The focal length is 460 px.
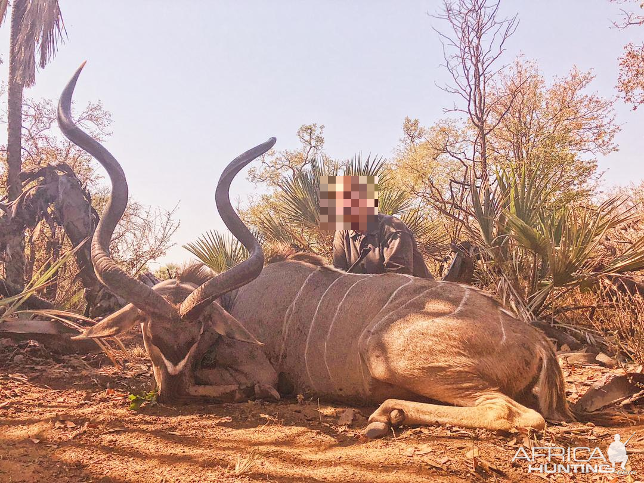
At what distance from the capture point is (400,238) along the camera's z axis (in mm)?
4500

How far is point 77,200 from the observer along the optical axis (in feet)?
18.1

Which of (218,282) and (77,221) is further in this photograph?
(77,221)

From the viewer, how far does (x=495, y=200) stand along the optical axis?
539cm

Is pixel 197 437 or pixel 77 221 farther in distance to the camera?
pixel 77 221

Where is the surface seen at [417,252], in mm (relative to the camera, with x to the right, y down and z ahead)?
(1031, 119, 4934)

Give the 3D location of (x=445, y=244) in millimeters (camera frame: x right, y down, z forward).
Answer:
(1843, 40, 6820)

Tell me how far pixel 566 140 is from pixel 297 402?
14.4 meters

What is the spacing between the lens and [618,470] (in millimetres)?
1996

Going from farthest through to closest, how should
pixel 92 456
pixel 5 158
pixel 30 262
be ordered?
pixel 5 158 > pixel 30 262 > pixel 92 456

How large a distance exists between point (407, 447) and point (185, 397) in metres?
1.70

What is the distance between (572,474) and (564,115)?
15.9 m

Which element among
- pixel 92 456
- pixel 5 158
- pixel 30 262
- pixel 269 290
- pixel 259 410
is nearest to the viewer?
pixel 92 456

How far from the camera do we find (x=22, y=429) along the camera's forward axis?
2.54 m

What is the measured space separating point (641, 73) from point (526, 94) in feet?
11.4

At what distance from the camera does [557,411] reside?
2.79m

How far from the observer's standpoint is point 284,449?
7.73ft

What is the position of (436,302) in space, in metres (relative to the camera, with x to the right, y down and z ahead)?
(0.79, 0.42, 3.13)

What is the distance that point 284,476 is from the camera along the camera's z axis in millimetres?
1972

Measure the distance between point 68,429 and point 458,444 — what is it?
6.94 feet

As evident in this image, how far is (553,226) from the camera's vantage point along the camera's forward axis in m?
4.88

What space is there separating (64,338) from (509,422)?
402 centimetres

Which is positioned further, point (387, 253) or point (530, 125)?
point (530, 125)
